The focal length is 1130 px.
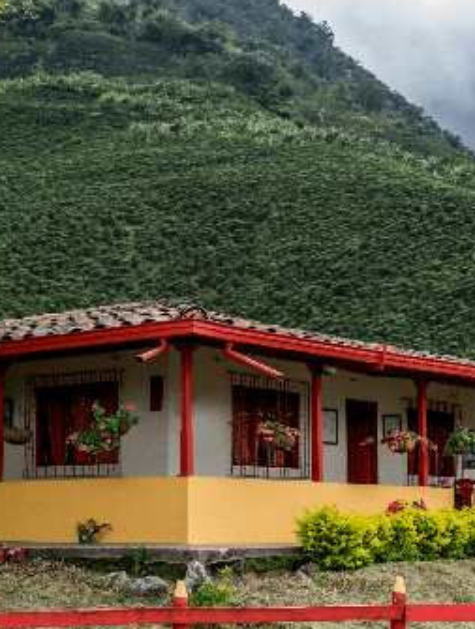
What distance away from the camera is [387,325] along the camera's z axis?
4154 cm

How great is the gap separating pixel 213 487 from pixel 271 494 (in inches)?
40.1

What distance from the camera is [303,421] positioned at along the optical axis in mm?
16941

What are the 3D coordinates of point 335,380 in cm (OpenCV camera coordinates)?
(153, 103, 1752)

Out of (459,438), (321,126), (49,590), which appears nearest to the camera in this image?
(49,590)

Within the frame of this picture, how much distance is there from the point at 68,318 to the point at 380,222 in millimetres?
34498

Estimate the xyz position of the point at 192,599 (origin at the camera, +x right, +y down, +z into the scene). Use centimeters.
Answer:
(-45, 283, 1109)

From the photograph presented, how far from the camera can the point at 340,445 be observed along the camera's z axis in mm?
17820

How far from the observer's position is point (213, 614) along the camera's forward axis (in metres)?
7.13

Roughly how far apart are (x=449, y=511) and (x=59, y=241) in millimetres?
36751

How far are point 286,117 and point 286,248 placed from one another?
30.5 metres

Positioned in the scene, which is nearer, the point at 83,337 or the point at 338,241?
the point at 83,337

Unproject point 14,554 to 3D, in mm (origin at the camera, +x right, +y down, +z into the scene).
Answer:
(-2740, 2952, 13840)

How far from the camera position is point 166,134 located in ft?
207

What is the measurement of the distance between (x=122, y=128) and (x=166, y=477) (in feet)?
178

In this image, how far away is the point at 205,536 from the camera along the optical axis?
1311 centimetres

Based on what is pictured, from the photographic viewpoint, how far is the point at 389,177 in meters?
54.1

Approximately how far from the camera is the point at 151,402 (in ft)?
48.8

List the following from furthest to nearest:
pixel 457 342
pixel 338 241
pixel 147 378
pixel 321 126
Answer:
1. pixel 321 126
2. pixel 338 241
3. pixel 457 342
4. pixel 147 378

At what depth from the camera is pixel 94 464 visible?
1543cm

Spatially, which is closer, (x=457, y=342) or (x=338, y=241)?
(x=457, y=342)

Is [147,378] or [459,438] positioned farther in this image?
[459,438]

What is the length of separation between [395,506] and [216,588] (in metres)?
5.70
